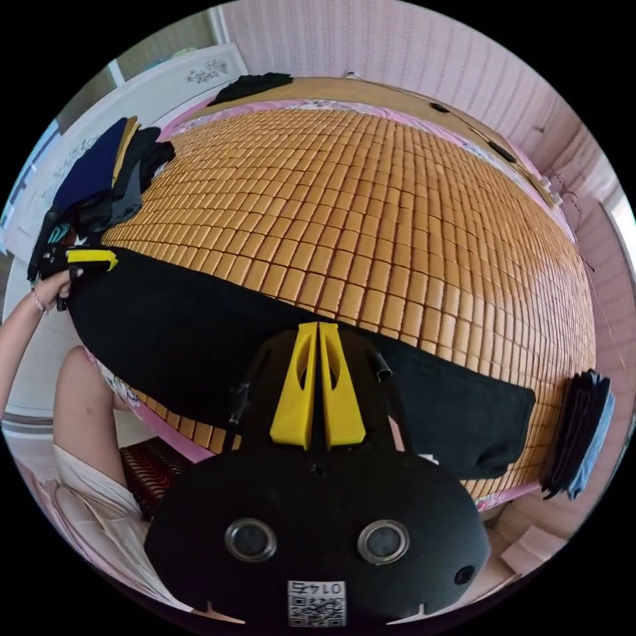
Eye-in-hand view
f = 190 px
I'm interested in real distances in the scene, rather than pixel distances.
The distance from the point at <376, 256> to the point at <324, 197> is 13.3 cm.
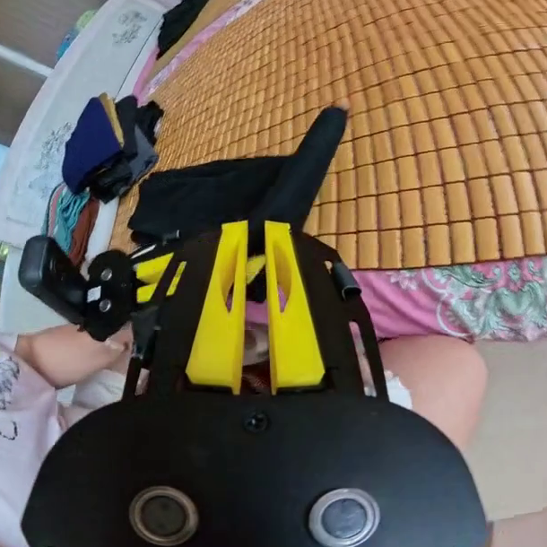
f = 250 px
The distance from the point at <183, 9> to the point at <237, 41> is 106.5 cm.
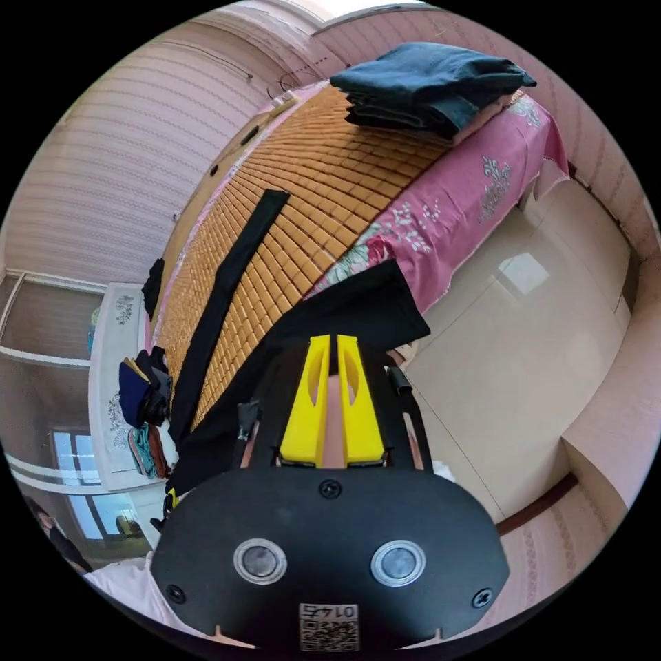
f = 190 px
The distance from the point at <487, 302> to the point at <209, 260> is 101.1 cm.
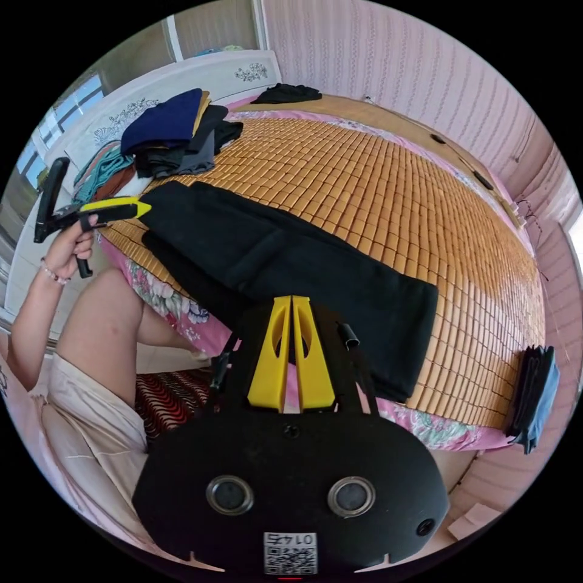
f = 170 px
The distance from the point at <226, 203> to the point at <189, 297> is 20.5 cm.
